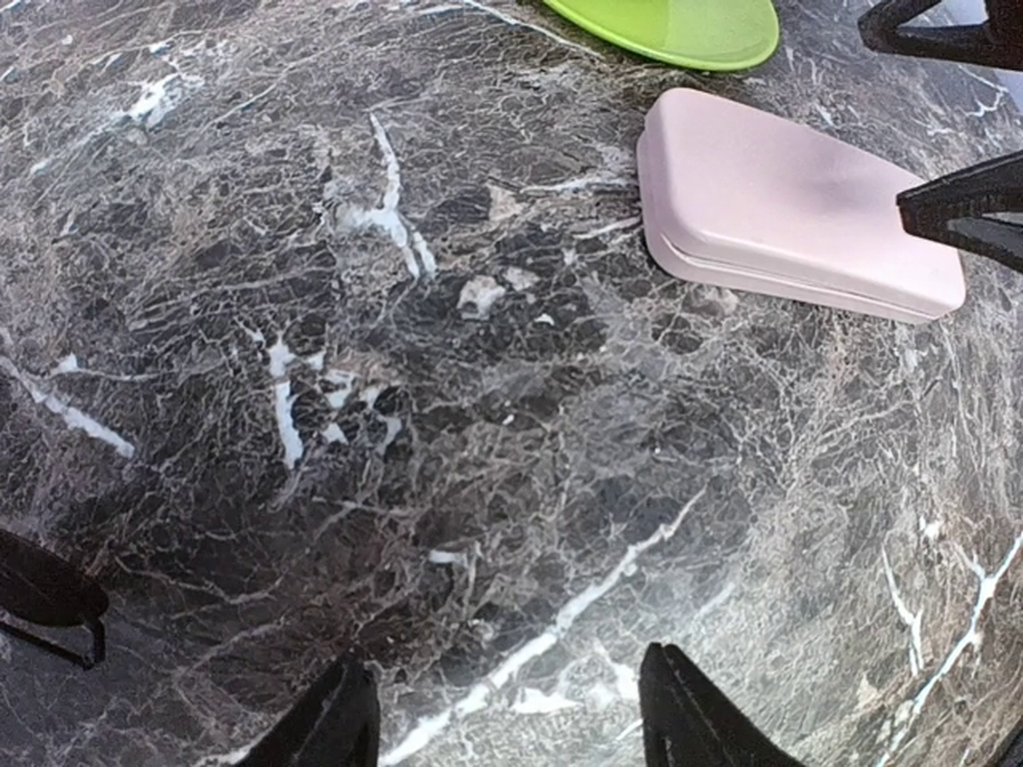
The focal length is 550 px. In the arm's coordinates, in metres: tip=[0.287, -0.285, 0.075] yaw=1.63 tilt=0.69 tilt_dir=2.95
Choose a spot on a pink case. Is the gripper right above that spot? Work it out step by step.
Pink case: pixel (758, 203)
Going straight down, the gripper lands at: (468, 620)
Error right in the image ≈ 0.097 m
Error up in the image ≈ 0.131 m
Image right, in the arm's axes = (cos(yaw), sin(yaw)) = (cos(1.63), sin(1.63)) = (-0.059, 0.998)
Image up, in the arm's axes = (-sin(yaw), cos(yaw)) = (-0.998, -0.059)
Move = error right × image right + error up × image up = 0.097 × (-0.059, 0.998) + 0.131 × (-0.998, -0.059) = (-0.136, 0.089) m
New position = tip + move = (0.287, -0.285) + (-0.136, 0.089) = (0.151, -0.196) m
Distance to move = √((-0.136)² + 0.089²) = 0.163 m
Lined up (within 0.02 m)? 0.163 ≥ 0.02, so no
